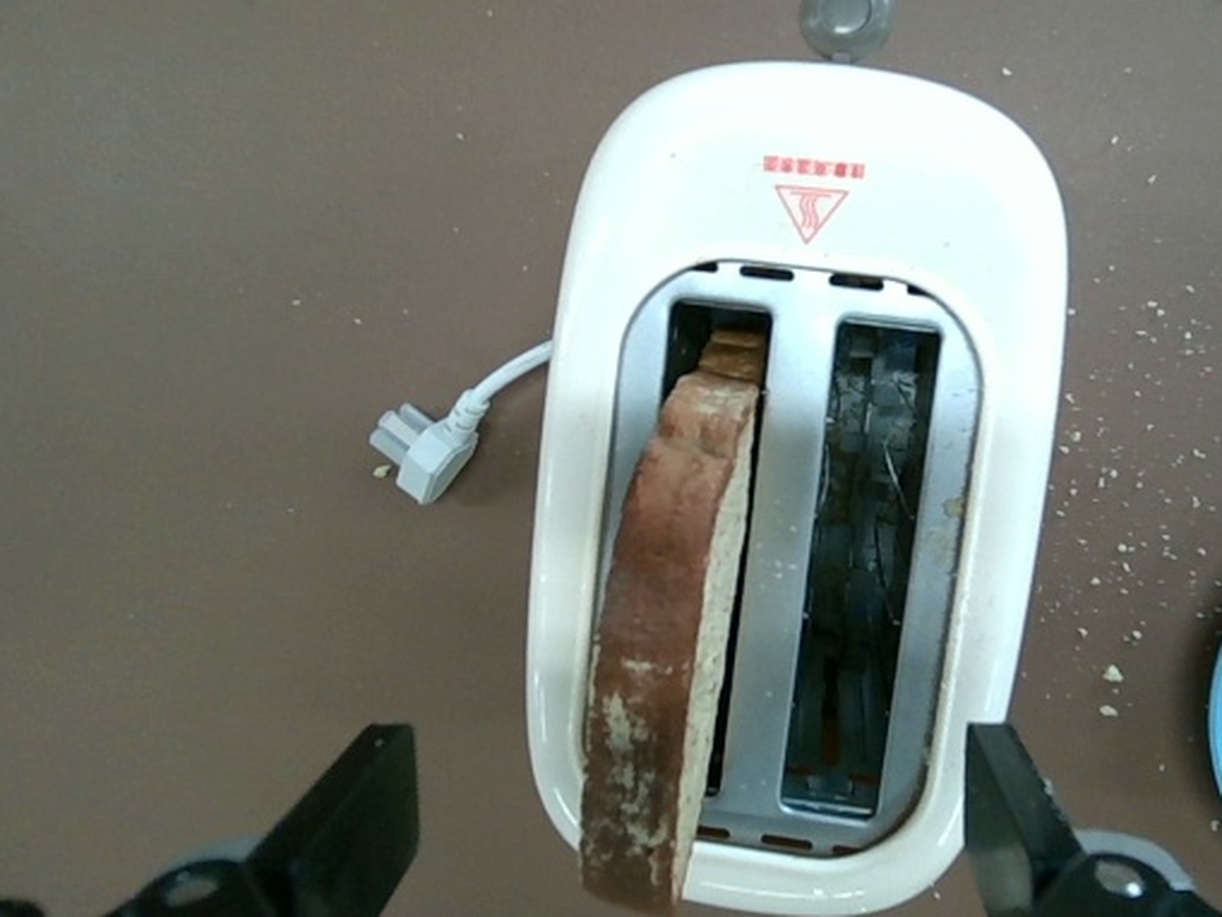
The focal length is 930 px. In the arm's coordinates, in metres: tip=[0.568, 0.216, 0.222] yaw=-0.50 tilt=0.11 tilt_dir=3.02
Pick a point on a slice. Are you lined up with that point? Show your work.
Slice: at (675, 646)
Where the gripper would land: (699, 725)
Gap right in the picture ≈ -0.002 m
Gap up in the picture ≈ 0.017 m
Picture right, in the arm's axes = (cos(yaw), sin(yaw)) = (cos(-0.50), sin(-0.50)) = (0.878, -0.479)
Picture up, in the arm's axes = (-sin(yaw), cos(yaw)) = (0.479, 0.878)
Move = gap right × picture right + gap up × picture up = -0.002 × (0.878, -0.479) + 0.017 × (0.479, 0.878) = (0.006, 0.016) m
New position = tip + move = (0.568, 0.216) + (0.006, 0.016) = (0.574, 0.232) m
Length of the move = √(0.006² + 0.016²) = 0.017 m
Lined up (within 0.02 m)? 0.017 < 0.02, so yes
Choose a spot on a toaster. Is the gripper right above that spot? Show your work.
Toaster: at (793, 166)
Where the gripper would land: (699, 725)
Gap right in the picture ≈ 0.016 m
Gap up in the picture ≈ 0.107 m
Picture right, in the arm's axes = (cos(yaw), sin(yaw)) = (cos(-0.50), sin(-0.50)) = (0.878, -0.479)
Picture up, in the arm's axes = (-sin(yaw), cos(yaw)) = (0.479, 0.878)
Move = gap right × picture right + gap up × picture up = 0.016 × (0.878, -0.479) + 0.107 × (0.479, 0.878) = (0.065, 0.086) m
New position = tip + move = (0.568, 0.216) + (0.065, 0.086) = (0.633, 0.302) m
Length of the move = √(0.065² + 0.086²) = 0.108 m
Lined up (within 0.02 m)? 0.108 ≥ 0.02, so no
